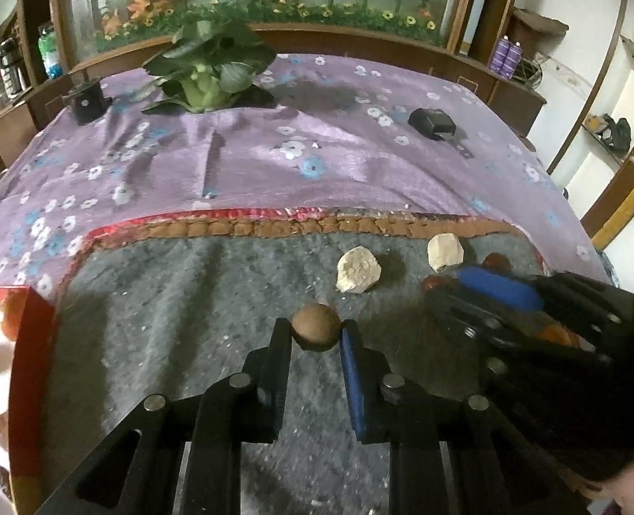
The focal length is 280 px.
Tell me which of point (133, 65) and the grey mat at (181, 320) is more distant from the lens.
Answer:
point (133, 65)
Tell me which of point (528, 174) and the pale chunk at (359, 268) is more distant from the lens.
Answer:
point (528, 174)
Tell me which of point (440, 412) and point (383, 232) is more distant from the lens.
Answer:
point (383, 232)
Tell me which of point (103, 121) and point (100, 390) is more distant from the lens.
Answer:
point (103, 121)
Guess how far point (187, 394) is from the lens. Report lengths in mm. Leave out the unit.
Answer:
122
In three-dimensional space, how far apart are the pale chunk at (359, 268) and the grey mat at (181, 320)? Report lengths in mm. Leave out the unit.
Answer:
106
